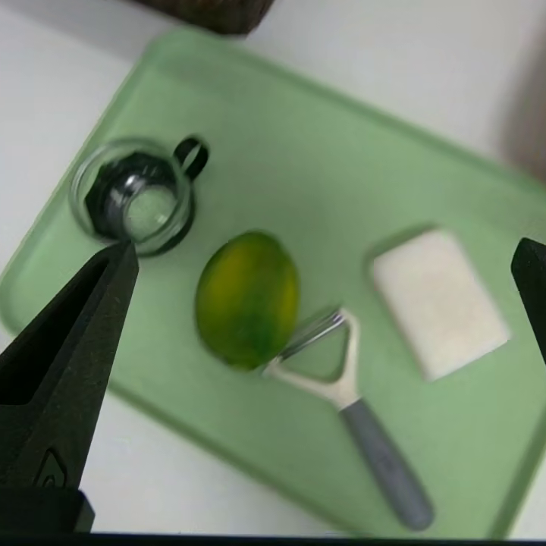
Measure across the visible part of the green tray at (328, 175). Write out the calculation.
Actual size: about 26.9 cm
Opposite edges: (229, 460), (385, 114)
Size in the image = sqrt((385 - 229)^2 + (460 - 114)^2) = 380 px
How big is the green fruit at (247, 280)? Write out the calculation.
Actual size: about 8.3 cm
Opposite edges: (247, 233), (247, 369)
Size in the image = 369 - 233 = 136 px
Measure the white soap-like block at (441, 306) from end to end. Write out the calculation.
Actual size: about 8.4 cm
Opposite edges: (408, 242), (470, 361)
Size in the image = sqrt((470 - 408)^2 + (361 - 242)^2) = 134 px
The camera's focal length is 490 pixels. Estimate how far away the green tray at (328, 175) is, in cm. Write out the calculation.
Distance from the camera = focal length * actual size / size in the image = 490 * 26.9 / 380 = 34.7 cm
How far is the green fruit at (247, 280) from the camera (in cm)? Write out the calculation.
Distance from the camera = focal length * actual size / size in the image = 490 * 8.3 / 136 = 29.9 cm
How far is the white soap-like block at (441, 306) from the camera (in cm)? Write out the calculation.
Distance from the camera = focal length * actual size / size in the image = 490 * 8.4 / 134 = 30.7 cm
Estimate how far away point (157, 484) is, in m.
0.330
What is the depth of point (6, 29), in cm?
40.8
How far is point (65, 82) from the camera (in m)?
0.394
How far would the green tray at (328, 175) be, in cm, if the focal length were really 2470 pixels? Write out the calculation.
Distance from the camera = focal length * actual size / size in the image = 2470 * 26.9 / 380 = 174.8 cm
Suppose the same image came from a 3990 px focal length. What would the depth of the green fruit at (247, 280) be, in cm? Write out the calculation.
Distance from the camera = focal length * actual size / size in the image = 3990 * 8.3 / 136 = 243.5 cm
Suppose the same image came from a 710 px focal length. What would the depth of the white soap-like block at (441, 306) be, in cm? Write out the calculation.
Distance from the camera = focal length * actual size / size in the image = 710 * 8.4 / 134 = 44.5 cm
